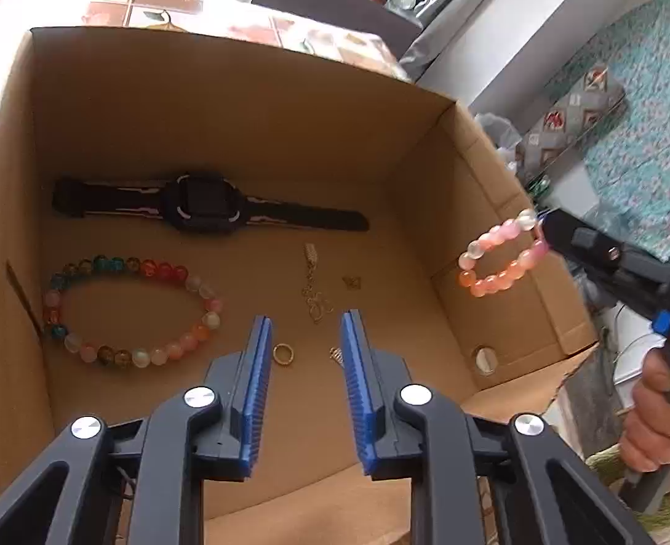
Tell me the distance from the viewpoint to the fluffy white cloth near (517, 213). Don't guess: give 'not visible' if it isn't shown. not visible
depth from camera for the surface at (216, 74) It's 17.0 cm away.
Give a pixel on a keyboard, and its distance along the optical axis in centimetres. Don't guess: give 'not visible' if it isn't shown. not visible
